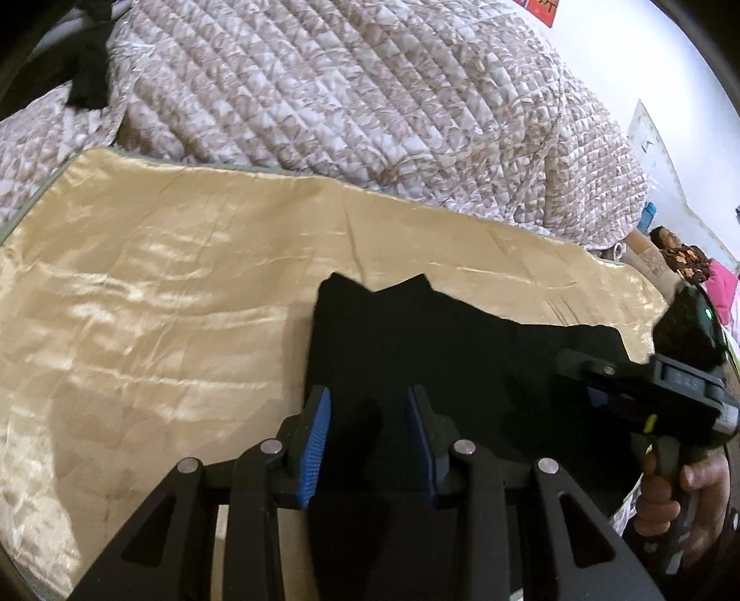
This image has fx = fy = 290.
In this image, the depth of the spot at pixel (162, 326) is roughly 157 millimetres.
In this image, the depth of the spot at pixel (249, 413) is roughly 136 millimetres.
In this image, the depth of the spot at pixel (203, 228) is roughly 237 millimetres.
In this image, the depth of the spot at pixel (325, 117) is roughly 348 millimetres.
